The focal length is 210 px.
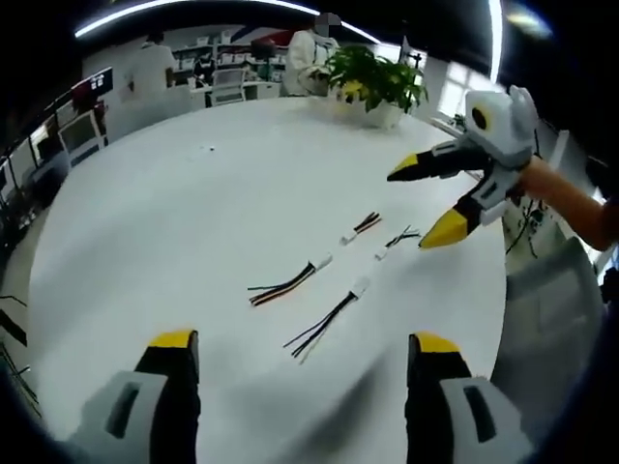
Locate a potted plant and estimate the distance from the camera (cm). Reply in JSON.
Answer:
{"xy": [372, 82], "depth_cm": 49.7}

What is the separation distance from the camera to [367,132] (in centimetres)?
58.5

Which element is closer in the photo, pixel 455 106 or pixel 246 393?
pixel 246 393

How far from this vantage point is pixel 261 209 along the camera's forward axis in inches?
9.95

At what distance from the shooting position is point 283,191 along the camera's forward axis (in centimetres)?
28.5

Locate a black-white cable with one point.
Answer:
[324, 324]

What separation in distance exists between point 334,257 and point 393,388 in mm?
142

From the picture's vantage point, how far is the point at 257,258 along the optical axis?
0.657ft

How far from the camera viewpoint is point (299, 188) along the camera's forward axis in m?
0.29

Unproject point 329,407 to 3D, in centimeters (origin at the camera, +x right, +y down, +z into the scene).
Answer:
(1.5, 12.3, 11.2)

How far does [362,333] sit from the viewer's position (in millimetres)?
158

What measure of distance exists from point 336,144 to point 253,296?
1.360 ft

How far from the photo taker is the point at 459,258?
0.23 metres

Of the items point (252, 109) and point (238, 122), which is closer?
point (238, 122)

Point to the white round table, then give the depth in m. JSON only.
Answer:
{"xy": [193, 193], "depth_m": 0.263}

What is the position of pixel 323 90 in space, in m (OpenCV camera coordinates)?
(0.103, -1.021, 1.112)

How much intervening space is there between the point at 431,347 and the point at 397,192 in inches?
11.80

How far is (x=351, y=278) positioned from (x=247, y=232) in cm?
12.4

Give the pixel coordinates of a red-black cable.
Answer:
(285, 285)

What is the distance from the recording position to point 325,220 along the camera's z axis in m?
0.25

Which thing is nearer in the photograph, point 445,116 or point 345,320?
point 345,320
